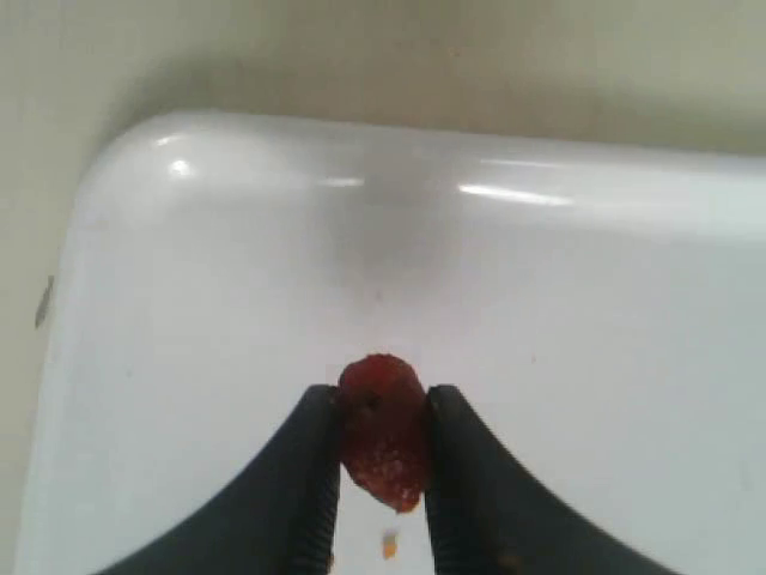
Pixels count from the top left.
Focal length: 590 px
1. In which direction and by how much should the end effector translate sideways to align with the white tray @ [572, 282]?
My estimate is 0.051 metres to the right.
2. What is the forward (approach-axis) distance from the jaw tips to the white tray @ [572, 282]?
Something like 0.041 metres.
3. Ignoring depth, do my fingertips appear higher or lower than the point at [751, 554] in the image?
In the image, the fingertips appear higher than the point at [751, 554].
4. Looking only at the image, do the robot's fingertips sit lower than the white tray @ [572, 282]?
Yes.
